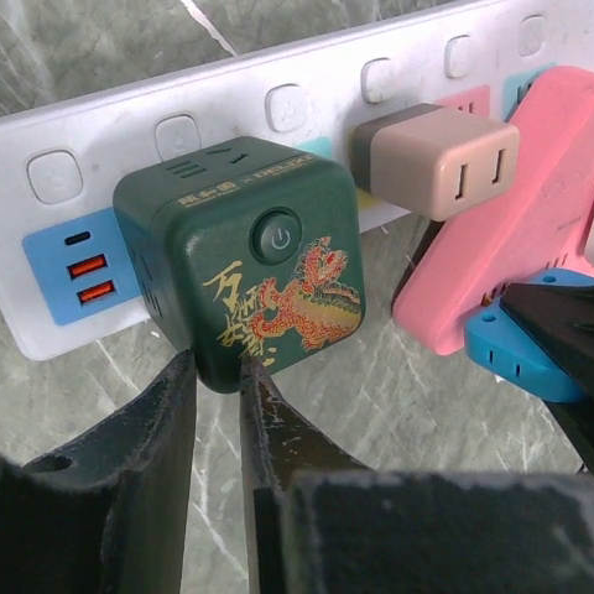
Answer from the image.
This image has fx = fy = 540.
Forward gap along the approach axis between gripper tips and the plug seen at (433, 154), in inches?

~2.6 in

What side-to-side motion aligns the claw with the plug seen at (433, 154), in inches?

2.7 in right

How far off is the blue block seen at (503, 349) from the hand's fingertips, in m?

~0.128 m

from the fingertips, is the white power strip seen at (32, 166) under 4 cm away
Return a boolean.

false

